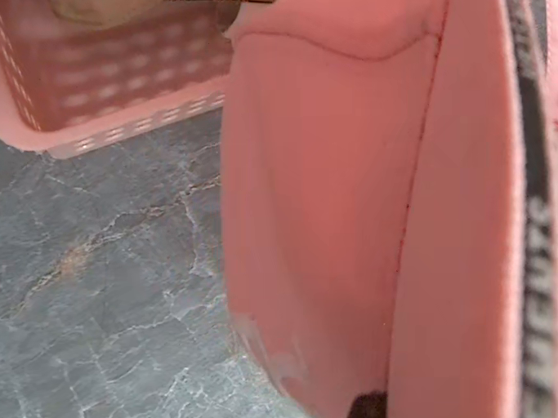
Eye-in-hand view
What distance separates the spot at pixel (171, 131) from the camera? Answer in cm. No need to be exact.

Approximately 36 cm

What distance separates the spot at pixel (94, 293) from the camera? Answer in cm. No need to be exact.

Approximately 34 cm

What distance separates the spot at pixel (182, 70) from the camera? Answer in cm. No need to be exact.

Approximately 36 cm

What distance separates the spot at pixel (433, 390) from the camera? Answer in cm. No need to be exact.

Approximately 7 cm

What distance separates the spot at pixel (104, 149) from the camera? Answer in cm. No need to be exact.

Approximately 35 cm

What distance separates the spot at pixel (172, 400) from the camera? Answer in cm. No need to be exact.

Approximately 35 cm

